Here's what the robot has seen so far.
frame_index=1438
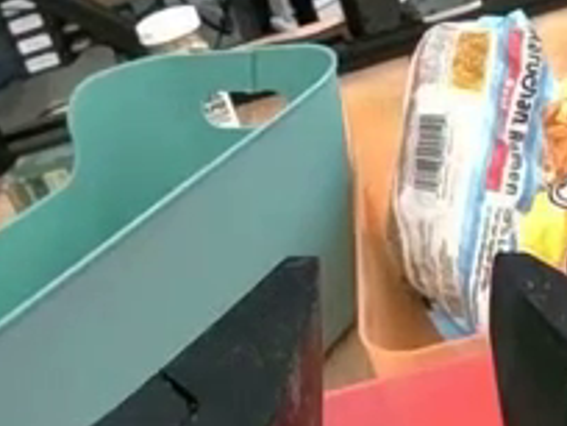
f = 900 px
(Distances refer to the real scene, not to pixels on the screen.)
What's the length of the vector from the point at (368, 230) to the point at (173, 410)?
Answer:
340 millimetres
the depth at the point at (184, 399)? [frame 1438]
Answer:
70 millimetres
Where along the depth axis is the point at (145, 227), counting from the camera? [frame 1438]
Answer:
290 millimetres
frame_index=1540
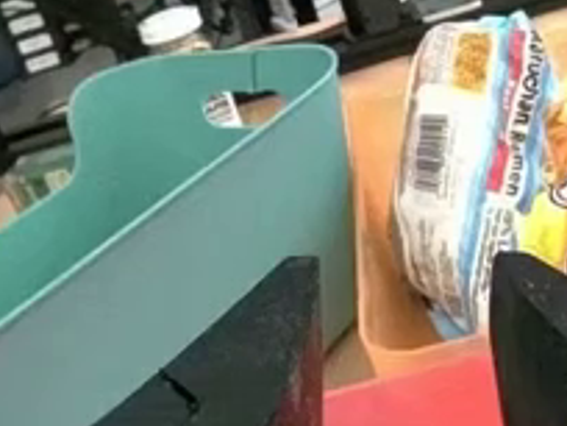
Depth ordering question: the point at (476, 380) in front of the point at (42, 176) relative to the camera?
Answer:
yep
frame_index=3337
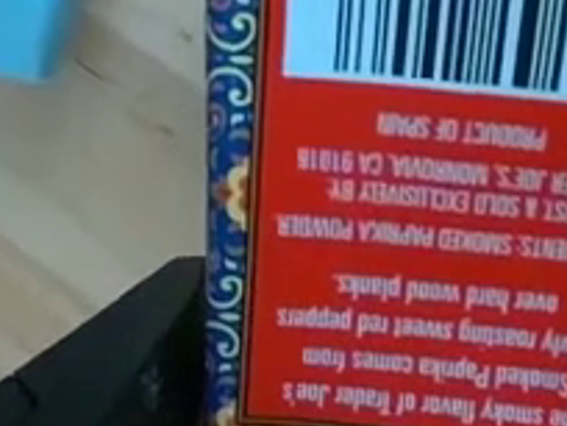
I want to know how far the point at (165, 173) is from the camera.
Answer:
154 millimetres
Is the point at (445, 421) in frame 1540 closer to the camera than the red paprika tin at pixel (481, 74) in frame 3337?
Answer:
nope
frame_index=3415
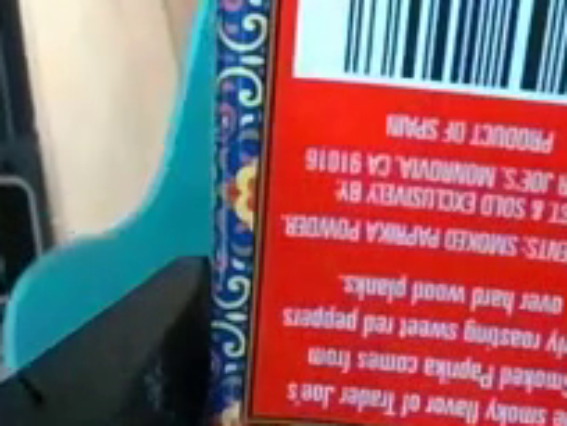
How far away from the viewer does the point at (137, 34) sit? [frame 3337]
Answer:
147 millimetres
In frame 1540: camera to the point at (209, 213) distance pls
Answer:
319 millimetres
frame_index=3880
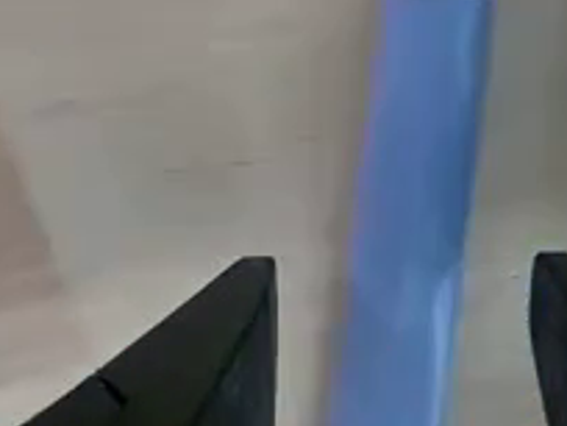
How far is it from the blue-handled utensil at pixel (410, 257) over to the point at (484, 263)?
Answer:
17 millimetres
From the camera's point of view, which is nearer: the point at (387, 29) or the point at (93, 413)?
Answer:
the point at (93, 413)
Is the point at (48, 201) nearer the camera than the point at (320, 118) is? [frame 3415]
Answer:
nope
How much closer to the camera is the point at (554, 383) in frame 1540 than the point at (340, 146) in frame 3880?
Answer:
33 millimetres
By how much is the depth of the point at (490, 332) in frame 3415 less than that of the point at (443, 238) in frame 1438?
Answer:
267 millimetres
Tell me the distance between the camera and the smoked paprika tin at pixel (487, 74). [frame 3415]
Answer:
74 millimetres
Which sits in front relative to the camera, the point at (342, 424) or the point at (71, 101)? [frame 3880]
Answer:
the point at (71, 101)
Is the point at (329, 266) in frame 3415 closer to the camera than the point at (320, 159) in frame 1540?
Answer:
yep
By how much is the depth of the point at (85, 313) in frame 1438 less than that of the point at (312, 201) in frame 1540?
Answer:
105 millimetres
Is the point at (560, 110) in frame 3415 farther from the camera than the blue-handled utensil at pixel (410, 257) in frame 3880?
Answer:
nope
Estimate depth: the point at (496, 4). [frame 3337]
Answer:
72 millimetres
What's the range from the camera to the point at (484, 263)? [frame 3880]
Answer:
132 millimetres
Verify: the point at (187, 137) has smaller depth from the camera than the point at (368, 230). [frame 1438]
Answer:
nope
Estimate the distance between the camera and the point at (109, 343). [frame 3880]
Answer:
129 millimetres
